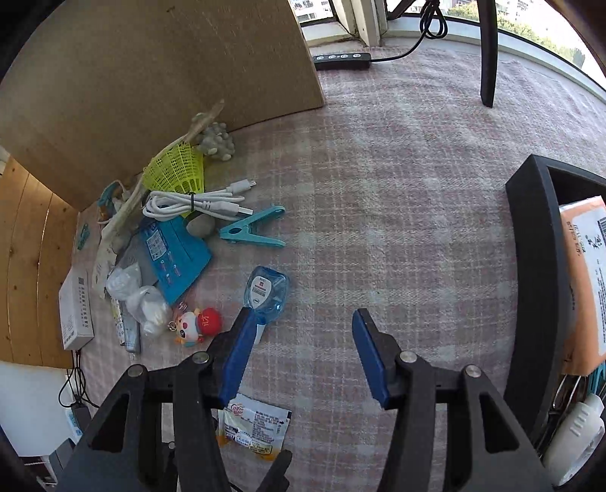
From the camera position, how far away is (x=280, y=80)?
6.26 inches

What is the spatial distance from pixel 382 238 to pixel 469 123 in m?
0.140

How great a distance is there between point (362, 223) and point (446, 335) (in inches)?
3.79

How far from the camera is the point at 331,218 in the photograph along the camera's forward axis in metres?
0.164

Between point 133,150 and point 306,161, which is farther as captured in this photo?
point 133,150

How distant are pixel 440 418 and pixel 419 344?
2.54 inches

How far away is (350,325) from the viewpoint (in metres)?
0.146

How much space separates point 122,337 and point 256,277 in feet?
0.676

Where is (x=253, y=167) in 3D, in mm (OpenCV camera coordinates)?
(-44, -75, 194)

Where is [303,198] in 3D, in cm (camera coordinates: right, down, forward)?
(0.0, -4.1, 17.4)

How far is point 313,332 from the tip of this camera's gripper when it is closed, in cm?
3.0

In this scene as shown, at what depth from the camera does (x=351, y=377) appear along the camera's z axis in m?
0.138

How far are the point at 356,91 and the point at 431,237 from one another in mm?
154

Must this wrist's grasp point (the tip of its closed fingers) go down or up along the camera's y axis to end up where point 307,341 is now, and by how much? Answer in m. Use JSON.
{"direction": "down", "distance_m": 0.025}

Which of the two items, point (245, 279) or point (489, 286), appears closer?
point (489, 286)

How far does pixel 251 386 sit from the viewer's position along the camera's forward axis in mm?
157

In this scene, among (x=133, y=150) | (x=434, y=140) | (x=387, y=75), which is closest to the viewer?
(x=434, y=140)

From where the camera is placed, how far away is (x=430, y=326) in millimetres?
130

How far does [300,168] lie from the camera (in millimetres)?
180

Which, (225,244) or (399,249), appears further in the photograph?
(225,244)

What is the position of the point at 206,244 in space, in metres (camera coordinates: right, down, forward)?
(-0.084, -0.006, 0.189)

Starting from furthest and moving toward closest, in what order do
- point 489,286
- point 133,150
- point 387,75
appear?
1. point 133,150
2. point 387,75
3. point 489,286

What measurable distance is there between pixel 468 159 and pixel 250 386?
0.817ft

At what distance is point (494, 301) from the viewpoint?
11.8 centimetres

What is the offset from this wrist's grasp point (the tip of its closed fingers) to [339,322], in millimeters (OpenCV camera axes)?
(22, 10, 20)

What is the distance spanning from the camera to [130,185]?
257 millimetres

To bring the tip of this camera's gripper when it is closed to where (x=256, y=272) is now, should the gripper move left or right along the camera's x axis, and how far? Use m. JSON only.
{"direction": "left", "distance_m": 0.033}
